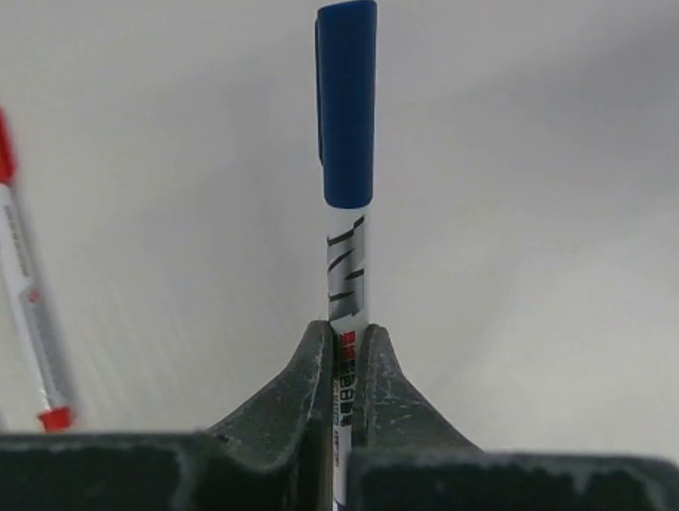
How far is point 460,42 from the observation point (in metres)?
0.323

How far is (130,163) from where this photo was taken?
0.259m

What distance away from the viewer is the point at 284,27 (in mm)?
302

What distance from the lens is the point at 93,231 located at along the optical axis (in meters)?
0.246

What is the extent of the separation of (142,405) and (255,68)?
165 millimetres

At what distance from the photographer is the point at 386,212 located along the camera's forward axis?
276 millimetres

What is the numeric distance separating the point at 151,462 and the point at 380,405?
61mm

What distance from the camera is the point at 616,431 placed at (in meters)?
0.260

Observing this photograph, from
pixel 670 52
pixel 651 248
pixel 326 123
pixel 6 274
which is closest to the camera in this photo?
pixel 326 123

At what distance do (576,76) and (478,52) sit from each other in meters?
0.062

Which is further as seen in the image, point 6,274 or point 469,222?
point 469,222

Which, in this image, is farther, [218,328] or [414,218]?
[414,218]

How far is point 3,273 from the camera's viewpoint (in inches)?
8.96

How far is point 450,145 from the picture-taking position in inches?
11.69

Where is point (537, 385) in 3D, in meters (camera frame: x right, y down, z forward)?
(0.092, 0.060, 0.260)

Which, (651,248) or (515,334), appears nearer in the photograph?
(515,334)

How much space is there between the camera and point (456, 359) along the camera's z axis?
25.7 centimetres

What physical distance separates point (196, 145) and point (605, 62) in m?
0.247

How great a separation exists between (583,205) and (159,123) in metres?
0.217

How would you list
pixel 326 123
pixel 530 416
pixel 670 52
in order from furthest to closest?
1. pixel 670 52
2. pixel 530 416
3. pixel 326 123

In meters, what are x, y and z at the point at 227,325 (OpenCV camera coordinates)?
(-0.046, 0.029, 0.243)

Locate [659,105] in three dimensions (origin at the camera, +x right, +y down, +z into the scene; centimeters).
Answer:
(19.4, -9.1, 33.9)

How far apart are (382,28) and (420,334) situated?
16.8 centimetres
